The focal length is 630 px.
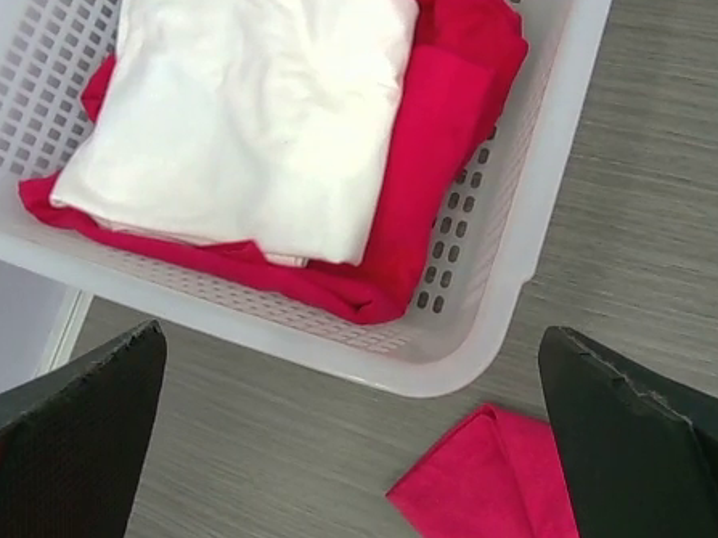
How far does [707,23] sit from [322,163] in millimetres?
246

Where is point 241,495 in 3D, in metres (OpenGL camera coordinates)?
(-0.070, -0.135, -0.378)

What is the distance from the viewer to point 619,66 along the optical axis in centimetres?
37.6

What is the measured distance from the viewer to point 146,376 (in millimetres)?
140

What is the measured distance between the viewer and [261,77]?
0.357m

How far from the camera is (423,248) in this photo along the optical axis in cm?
35.2

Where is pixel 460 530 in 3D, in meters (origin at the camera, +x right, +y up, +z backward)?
(0.055, -0.141, -0.339)

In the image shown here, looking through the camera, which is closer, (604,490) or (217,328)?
(604,490)

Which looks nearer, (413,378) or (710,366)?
(413,378)

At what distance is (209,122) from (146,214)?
0.220 ft

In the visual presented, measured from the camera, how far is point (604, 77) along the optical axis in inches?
14.82

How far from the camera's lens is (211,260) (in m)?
0.358

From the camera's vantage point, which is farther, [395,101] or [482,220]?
[482,220]

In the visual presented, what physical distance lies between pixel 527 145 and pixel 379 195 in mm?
92

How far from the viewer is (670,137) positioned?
358 millimetres

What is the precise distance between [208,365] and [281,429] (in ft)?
0.213

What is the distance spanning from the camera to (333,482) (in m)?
0.366

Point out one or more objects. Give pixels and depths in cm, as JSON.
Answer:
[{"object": "white perforated basket", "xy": [532, 198], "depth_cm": 26.7}, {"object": "folded white shirt", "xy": [259, 85], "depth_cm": 35.7}]
